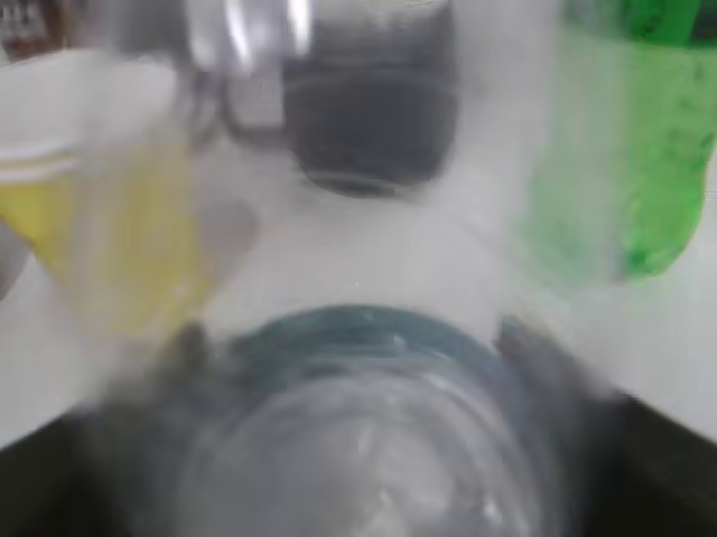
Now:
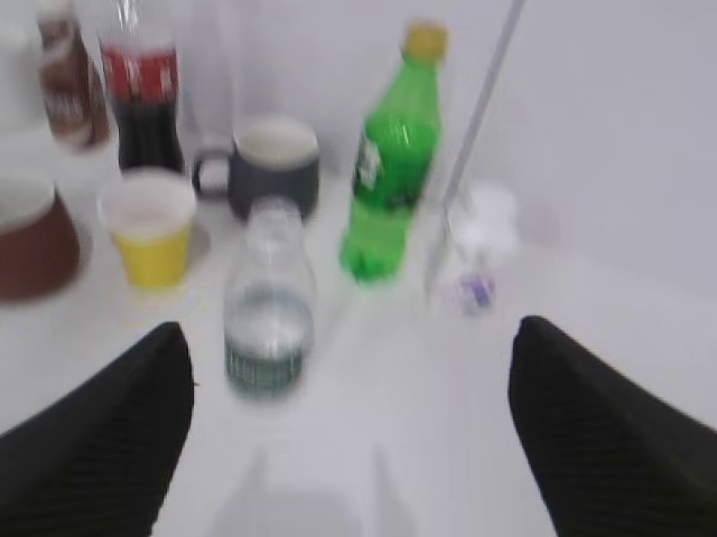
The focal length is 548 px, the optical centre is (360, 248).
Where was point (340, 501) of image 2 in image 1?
out of view
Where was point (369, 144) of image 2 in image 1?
out of view
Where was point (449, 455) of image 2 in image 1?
out of view
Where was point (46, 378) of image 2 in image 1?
out of view
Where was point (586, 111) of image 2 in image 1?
out of view
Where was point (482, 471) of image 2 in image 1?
out of view
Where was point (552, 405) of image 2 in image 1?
on the gripper
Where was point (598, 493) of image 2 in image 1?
on the gripper
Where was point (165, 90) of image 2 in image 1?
out of view
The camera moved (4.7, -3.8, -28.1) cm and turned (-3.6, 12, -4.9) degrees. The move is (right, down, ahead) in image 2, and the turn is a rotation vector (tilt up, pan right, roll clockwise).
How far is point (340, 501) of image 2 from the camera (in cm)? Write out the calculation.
Match in image 1: out of view, so can't triangulate
Depth: about 33.2 cm
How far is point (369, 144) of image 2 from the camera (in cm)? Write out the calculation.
Match in image 1: out of view, so can't triangulate
Depth: about 40.7 cm
